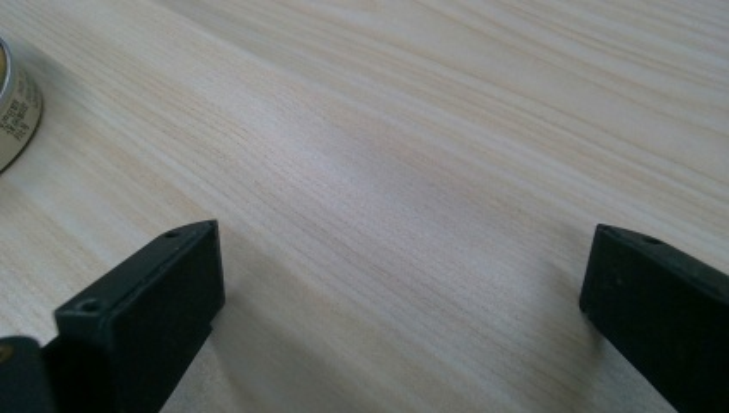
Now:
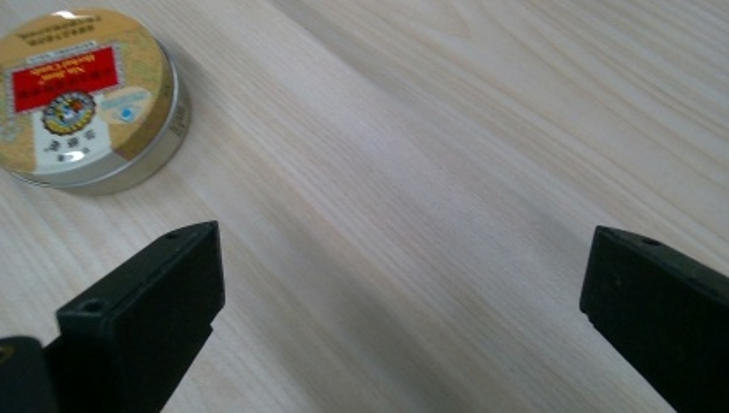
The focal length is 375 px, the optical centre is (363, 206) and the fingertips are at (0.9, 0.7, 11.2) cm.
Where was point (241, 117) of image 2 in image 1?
[109, 114]
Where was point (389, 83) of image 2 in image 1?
[289, 60]
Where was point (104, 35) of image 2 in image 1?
out of view
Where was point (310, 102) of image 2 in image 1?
[195, 89]
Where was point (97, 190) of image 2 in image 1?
out of view
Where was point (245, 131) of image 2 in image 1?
[112, 128]
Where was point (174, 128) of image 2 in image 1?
[9, 127]
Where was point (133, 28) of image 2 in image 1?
out of view
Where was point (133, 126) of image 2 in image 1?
out of view
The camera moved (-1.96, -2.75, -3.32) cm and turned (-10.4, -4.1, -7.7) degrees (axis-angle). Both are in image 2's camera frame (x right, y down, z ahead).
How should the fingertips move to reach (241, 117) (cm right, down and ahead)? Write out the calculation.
Same point in image 1: (109, 114)
Lens distortion: small
Without the rotation = (109, 114) rotated by (10.4, 4.1, 7.7) degrees = (150, 10)
Disparity in y = 10 - 117 = -107 px
Pixels from centre = 10 - 206 = -196 px
Depth = (focal length * move down - pixels from centre * move ahead) / disparity = (375 * (-2.75) - (-196) * (-3.32)) / (-107) = (-1031.25 - 650.72) / (-107) = -1681.97 / (-107) = 15.7 cm
Right of the camera = (x - centre x) * depth / focal length = (241 - 363) * 15.7 / 375 = -5.1 cm
Down from the camera = (y - centre y) * depth / focal length = (117 - 206) * 15.7 / 375 = -3.7 cm
Offset = (right, down, depth) - fingertips = (-5.1, -3.7, 15.7) - (0.9, 0.7, 11.2) = (-6.0, -4.4, 4.5) cm
Between the fingers? no
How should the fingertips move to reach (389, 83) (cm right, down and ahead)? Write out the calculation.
Same point in image 1: (289, 60)
Lens distortion: small
Without the rotation = (289, 60) rotated by (10.4, 4.1, 7.7) degrees = (337, -31)
Disparity in y = -31 - 83 = -114 px
Pixels from centre = -31 - 206 = -237 px
Depth = (focal length * move down - pixels from centre * move ahead) / disparity = (375 * (-2.75) - (-237) * (-3.32)) / (-114) = (-1031.25 - 786.84) / (-114) = -1818.09 / (-114) = 15.9 cm
Right of the camera = (x - centre x) * depth / focal length = (389 - 363) * 15.9 / 375 = 1.1 cm
Down from the camera = (y - centre y) * depth / focal length = (83 - 206) * 15.9 / 375 = -5.2 cm
Offset = (right, down, depth) - fingertips = (1.1, -5.2, 15.9) - (0.9, 0.7, 11.2) = (0.2, -5.9, 4.7) cm
Between the fingers? no
